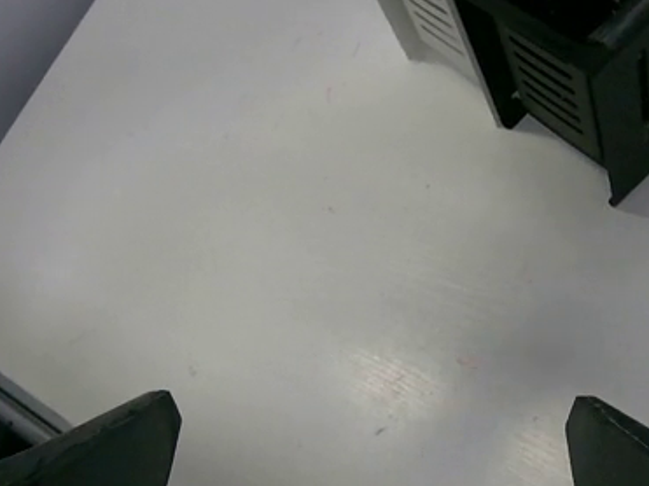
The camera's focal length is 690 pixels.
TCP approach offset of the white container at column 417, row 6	38.0 cm.
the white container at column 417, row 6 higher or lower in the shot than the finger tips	Higher.
